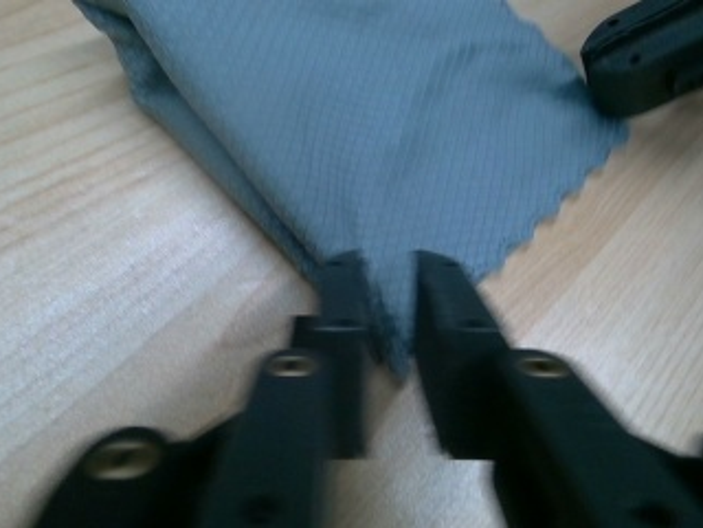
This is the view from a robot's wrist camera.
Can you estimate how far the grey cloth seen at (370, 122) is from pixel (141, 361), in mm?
That's roughly 80 mm.
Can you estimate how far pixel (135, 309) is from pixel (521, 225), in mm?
That's roughly 96 mm.
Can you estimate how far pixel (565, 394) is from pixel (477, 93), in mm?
That's roughly 108 mm.
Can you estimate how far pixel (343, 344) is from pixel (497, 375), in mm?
That's roughly 23 mm.
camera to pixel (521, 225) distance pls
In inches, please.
5 in, roughly.
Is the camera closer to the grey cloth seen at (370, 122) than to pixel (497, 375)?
no
